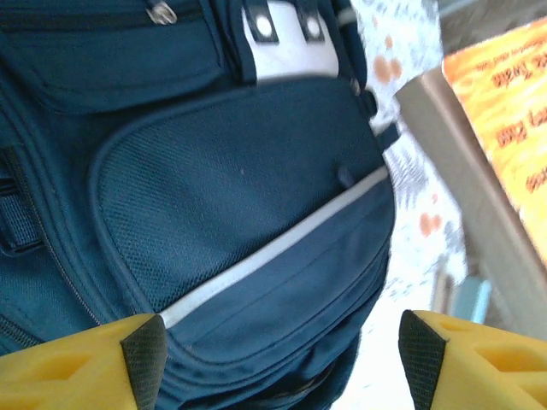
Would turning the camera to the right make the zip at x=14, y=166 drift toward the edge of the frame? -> Yes
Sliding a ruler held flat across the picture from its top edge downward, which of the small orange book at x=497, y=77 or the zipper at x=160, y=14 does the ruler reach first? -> The zipper
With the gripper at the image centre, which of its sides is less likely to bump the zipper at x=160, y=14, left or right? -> Right
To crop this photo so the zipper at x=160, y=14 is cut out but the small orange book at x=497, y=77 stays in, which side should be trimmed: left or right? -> Left
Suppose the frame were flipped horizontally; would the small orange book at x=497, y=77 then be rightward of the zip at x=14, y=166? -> No
